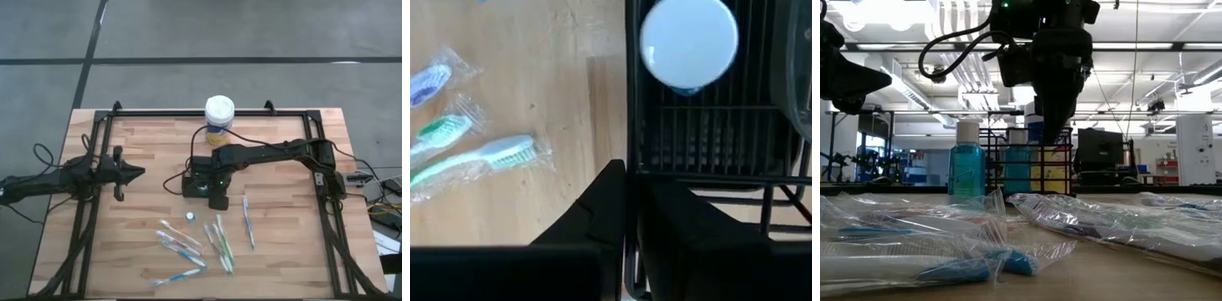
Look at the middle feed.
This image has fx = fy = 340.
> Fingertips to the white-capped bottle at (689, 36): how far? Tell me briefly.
Right now, the white-capped bottle at (689, 36) is 50 mm from the gripper tips.
